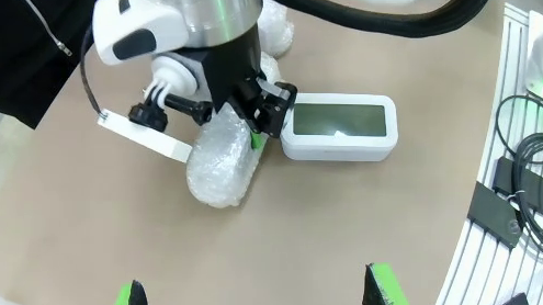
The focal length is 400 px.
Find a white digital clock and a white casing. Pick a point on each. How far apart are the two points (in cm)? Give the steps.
White digital clock: pixel (352, 127), depth ≈ 44.1 cm
White casing: pixel (338, 148), depth ≈ 44.0 cm
Offset across the image ≈ 3.0 cm
Depth offset = 44.1 − 44.0 = 0.1 cm
Distance = √(offset across the image² + depth offset²) = √(3.0² + 0.1²) = 3.0 cm
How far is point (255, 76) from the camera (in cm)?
33.3
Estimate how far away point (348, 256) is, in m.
0.439
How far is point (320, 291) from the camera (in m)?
0.430
